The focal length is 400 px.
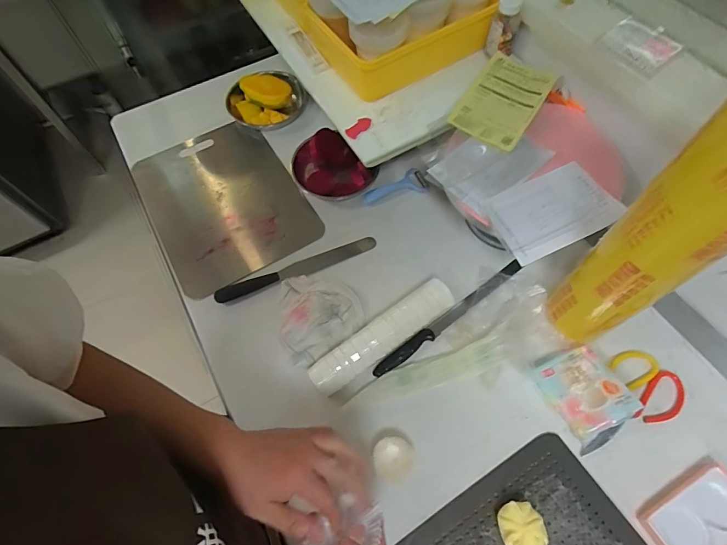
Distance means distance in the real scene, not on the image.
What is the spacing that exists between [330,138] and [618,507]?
820 millimetres

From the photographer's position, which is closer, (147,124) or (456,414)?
(456,414)

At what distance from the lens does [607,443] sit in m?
0.625

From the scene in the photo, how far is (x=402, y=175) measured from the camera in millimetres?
884

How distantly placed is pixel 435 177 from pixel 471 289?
217 mm

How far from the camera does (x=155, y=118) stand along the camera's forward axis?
3.240ft

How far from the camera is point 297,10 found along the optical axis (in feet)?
2.877

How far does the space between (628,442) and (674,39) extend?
0.621m

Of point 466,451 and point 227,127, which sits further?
point 227,127

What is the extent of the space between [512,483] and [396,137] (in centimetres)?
59.4

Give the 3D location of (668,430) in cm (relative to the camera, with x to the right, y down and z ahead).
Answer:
(48.1, 24.9, 63.8)

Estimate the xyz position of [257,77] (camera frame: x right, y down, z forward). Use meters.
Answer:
(-0.261, -0.481, 0.995)

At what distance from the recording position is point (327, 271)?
791 mm

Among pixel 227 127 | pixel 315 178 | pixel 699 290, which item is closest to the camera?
pixel 699 290

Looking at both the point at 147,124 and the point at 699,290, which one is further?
the point at 147,124

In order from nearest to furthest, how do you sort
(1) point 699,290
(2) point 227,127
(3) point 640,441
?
(3) point 640,441 < (1) point 699,290 < (2) point 227,127

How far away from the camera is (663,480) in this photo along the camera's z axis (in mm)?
600

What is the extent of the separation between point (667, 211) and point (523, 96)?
1.393 feet

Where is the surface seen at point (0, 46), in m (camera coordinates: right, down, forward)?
(-1.356, -0.845, 1.511)

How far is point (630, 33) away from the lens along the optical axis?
25.03 inches

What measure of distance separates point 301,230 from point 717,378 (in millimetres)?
791

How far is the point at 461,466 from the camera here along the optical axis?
2.075 ft

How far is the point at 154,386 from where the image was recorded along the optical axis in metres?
0.427
